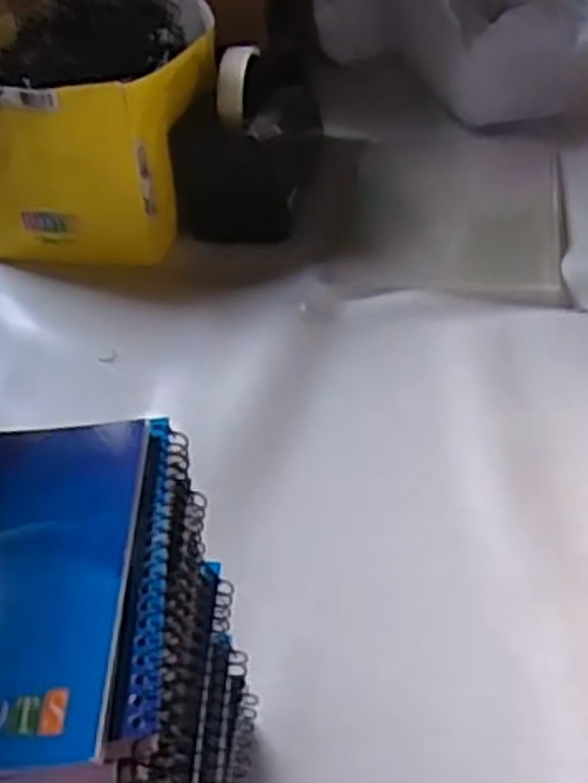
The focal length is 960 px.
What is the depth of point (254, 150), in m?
0.752
